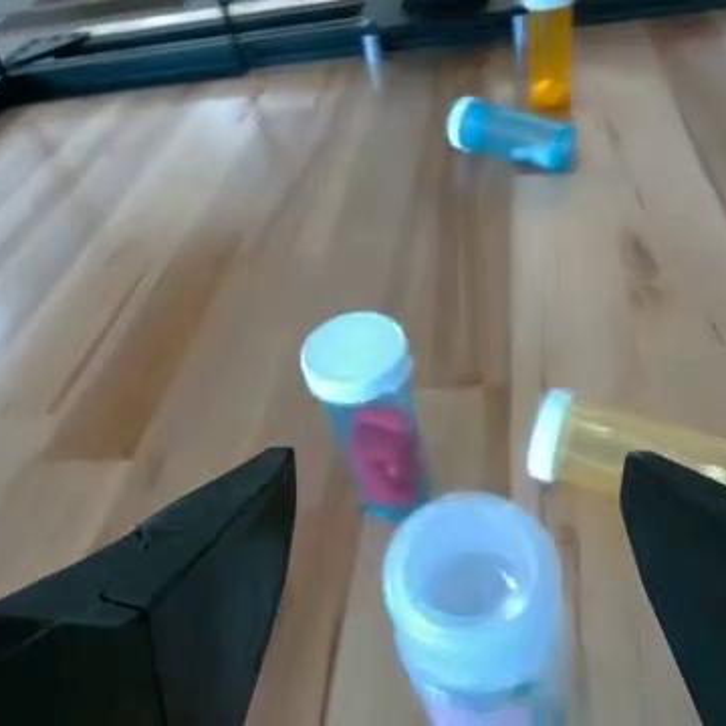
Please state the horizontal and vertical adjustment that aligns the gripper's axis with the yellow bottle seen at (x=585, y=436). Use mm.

right 38 mm, down 25 mm

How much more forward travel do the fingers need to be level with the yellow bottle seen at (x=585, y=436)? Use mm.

69 mm

